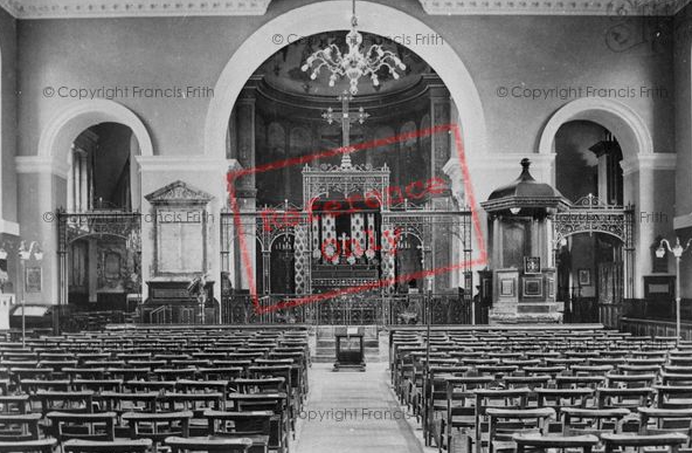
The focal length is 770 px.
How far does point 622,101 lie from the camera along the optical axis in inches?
786

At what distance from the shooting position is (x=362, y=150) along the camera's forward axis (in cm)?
2954

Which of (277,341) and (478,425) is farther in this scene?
(277,341)

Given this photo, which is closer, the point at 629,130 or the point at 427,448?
the point at 427,448

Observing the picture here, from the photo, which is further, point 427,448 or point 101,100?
point 101,100

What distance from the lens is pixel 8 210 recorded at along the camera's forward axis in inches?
764

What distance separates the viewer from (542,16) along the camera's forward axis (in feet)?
65.9

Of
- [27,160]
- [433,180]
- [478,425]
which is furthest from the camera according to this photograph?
[433,180]

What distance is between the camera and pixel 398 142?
1141 inches

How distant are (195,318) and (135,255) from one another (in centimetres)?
381

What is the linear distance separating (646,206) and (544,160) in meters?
2.93

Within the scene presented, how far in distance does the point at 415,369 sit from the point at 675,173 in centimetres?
1343

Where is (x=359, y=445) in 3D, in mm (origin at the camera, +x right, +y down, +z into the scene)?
(139, 2253, 7916)

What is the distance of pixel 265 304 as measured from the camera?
1999 centimetres

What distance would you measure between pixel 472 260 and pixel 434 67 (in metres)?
5.37

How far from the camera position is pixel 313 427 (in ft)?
29.3

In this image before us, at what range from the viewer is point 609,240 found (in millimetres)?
22230

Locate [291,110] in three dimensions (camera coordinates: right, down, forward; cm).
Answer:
(-207, -442, 2922)

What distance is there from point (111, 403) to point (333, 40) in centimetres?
2134

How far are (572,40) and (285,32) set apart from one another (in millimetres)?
7623

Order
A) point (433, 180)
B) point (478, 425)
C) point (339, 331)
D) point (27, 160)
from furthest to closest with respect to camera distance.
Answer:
point (433, 180) > point (27, 160) > point (339, 331) > point (478, 425)

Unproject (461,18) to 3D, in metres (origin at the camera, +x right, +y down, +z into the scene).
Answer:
(3.08, -5.56, 20.35)

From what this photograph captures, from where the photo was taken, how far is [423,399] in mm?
8214
